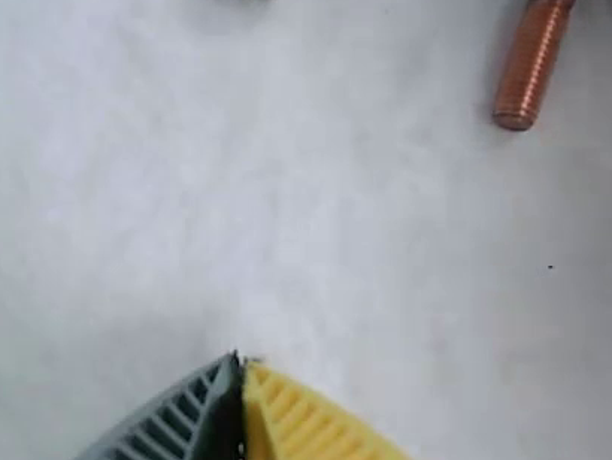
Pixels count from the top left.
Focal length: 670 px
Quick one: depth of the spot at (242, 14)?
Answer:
~15.7 cm
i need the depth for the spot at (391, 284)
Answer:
~14.5 cm
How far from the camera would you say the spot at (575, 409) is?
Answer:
~14.0 cm
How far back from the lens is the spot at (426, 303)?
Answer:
~14.4 cm
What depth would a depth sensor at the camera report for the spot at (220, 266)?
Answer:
~14.5 cm
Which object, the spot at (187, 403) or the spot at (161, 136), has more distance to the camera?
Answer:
the spot at (161, 136)
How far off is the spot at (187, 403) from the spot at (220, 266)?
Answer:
~3.8 cm
